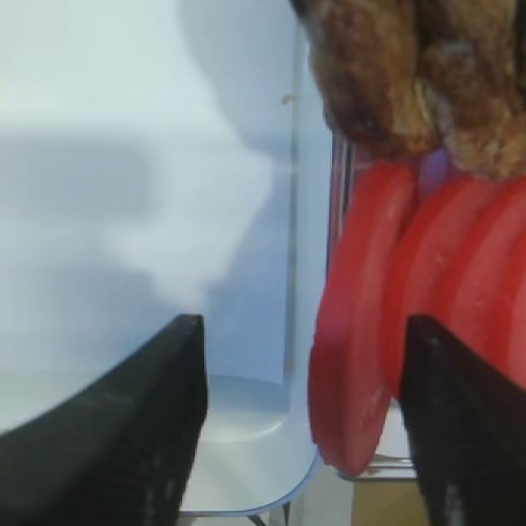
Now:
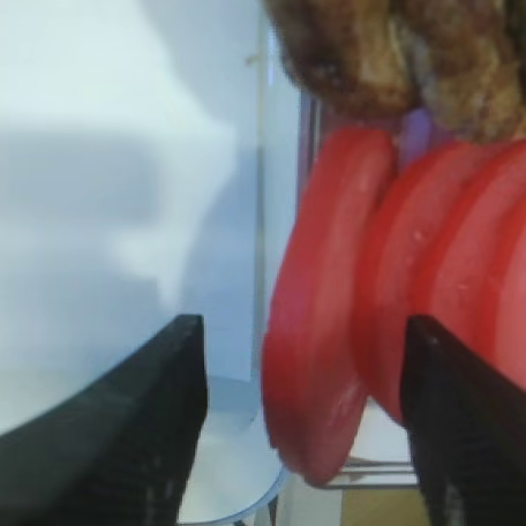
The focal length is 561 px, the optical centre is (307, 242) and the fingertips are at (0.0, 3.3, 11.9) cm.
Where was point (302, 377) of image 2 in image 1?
[342, 381]
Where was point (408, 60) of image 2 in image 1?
[432, 113]
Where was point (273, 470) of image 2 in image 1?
[304, 466]
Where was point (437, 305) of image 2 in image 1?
[456, 319]
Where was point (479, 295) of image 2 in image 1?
[493, 311]
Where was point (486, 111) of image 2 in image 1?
[500, 156]
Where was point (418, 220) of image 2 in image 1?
[439, 245]
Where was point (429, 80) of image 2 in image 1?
[451, 131]
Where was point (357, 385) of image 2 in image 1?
[382, 388]
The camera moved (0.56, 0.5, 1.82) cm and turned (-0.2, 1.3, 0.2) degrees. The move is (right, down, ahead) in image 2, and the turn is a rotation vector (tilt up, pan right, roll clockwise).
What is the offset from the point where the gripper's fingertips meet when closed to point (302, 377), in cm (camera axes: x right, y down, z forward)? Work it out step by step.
Match in image 1: (342, 381)
Lens distortion: small
Corrected for the turn = (342, 381) rotated by (0.2, -1.3, -0.2) degrees = (330, 379)
Parallax in x = 330 - 302 = 28 px
Pixels from centre = 330 - 307 = 23 px
Depth = (focal length * move right - pixels from centre * move ahead) / parallax = (561 * 0.56 - 23 * 1.82) / 28 = (314.16 - 41.86) / 28 = 272.3 / 28 = 9.7 cm
Right of the camera = (x - centre x) * depth / focal length = (302 - 307) * 9.7 / 561 = -0.1 cm
Down from the camera = (y - centre y) * depth / focal length = (377 - 242) * 9.7 / 561 = 2.3 cm
Offset = (right, down, depth) - fingertips = (-0.1, 2.3, 9.7) - (0.0, 3.3, 11.9) = (-0.1, -1.0, -2.2) cm
Between the fingers? maybe
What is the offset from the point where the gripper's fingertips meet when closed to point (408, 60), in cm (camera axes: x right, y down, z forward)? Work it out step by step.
Match in image 1: (432, 113)
Lens distortion: small
Corrected for the turn = (432, 113) rotated by (0.2, -1.3, -0.2) degrees = (418, 111)
Parallax in y = 111 - 60 = 51 px
Pixels from centre = 111 - 242 = -131 px
Depth = (focal length * move down - pixels from centre * move ahead) / parallax = (561 * 0.5 - (-131) * 1.82) / 51 = (280.5 - (-238.42)) / 51 = 518.92 / 51 = 10.2 cm
Right of the camera = (x - centre x) * depth / focal length = (408 - 307) * 10.2 / 561 = 1.8 cm
Down from the camera = (y - centre y) * depth / focal length = (60 - 242) * 10.2 / 561 = -3.3 cm
Offset = (right, down, depth) - fingertips = (1.8, -3.3, 10.2) - (0.0, 3.3, 11.9) = (1.8, -6.6, -1.7) cm
Between the fingers? no
